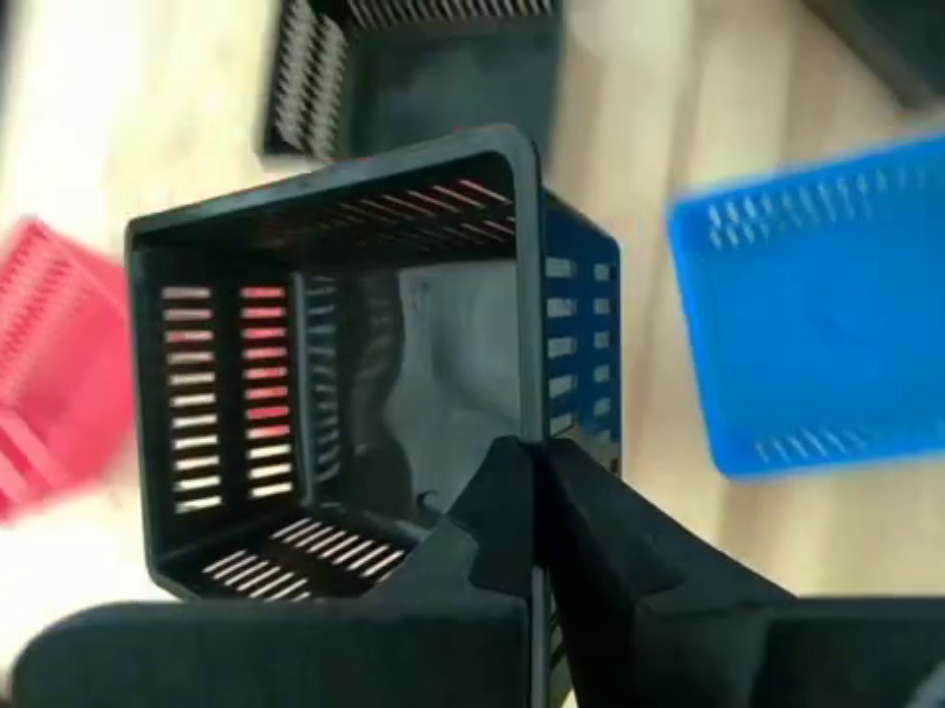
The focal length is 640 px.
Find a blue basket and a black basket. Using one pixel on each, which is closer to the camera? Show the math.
Blue basket: pixel (898, 272), depth ~ 28.2 cm
Black basket: pixel (398, 71), depth ~ 36.1 cm
Comparison: 28.2 < 36.1
Closer to the camera: blue basket
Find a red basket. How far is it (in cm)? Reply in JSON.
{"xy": [22, 400], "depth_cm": 43.6}
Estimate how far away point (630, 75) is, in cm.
32.2
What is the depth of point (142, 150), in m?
0.42
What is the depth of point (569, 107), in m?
0.33
